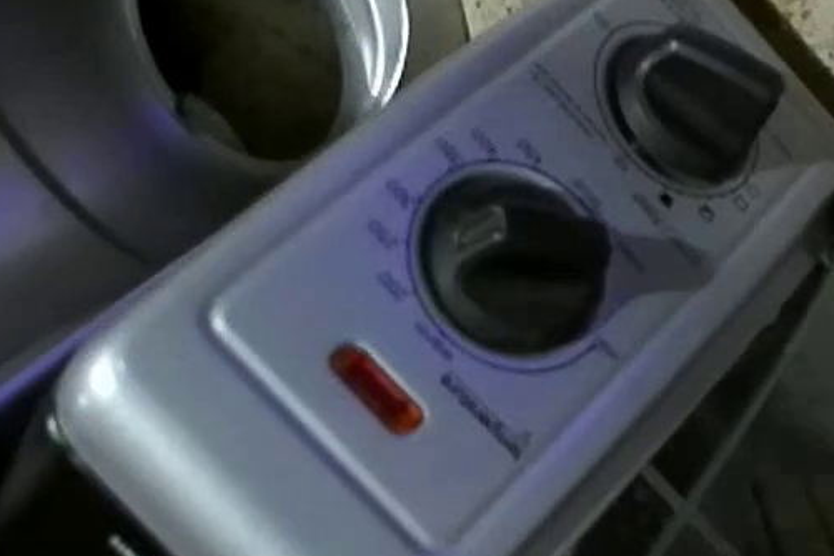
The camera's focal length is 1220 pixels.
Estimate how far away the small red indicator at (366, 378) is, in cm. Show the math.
Actual size ≈ 2.0 cm
Endpoints: (337, 348), (415, 430)
Size in pixels = √((415 − 337)² + (430 − 348)²) = 113 px
Depth = focal length × actual size / size in pixels = 1220 × 2.0 / 113 = 21.6 cm
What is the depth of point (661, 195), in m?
0.262
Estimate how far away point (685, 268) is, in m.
0.258
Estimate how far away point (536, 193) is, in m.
0.246
